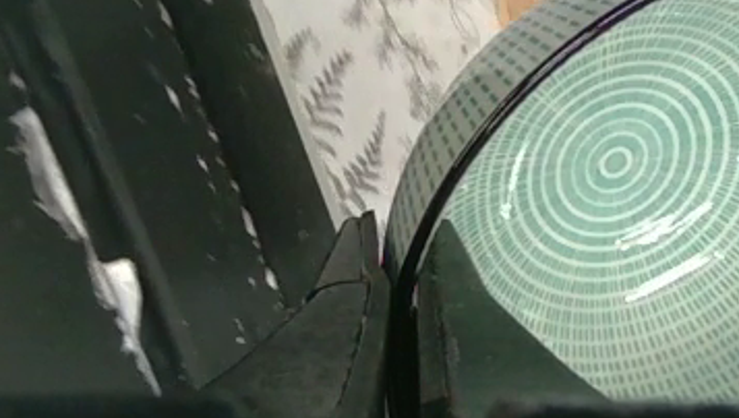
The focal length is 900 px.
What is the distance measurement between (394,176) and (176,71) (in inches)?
4.00

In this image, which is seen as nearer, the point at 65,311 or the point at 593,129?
the point at 593,129

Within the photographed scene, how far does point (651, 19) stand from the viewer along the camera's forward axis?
5.76 inches

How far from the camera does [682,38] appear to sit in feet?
0.494

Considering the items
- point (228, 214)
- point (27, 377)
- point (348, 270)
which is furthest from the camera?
point (228, 214)

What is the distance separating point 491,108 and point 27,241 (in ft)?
0.867

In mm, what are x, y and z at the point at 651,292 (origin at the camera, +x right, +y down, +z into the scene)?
(56, 17, 177)

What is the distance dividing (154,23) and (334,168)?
0.307 feet

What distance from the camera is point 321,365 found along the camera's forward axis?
0.088 meters

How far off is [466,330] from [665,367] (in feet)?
0.312

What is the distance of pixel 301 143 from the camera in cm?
37.6

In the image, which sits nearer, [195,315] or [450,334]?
[450,334]

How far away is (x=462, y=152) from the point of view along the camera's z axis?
114 mm

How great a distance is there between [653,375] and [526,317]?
30 millimetres

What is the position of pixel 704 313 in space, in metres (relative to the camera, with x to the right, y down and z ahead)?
(0.067, 0.021, 0.177)

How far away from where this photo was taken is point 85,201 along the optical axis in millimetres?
343

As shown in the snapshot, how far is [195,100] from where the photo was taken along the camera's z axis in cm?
35.6

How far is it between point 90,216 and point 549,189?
8.93 inches

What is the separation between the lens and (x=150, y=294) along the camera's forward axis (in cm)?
35.5

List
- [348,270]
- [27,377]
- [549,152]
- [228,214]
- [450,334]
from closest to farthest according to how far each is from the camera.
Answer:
[450,334]
[348,270]
[549,152]
[27,377]
[228,214]

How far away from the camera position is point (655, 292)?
177mm

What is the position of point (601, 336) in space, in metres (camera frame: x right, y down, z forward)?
(0.045, 0.025, 0.176)
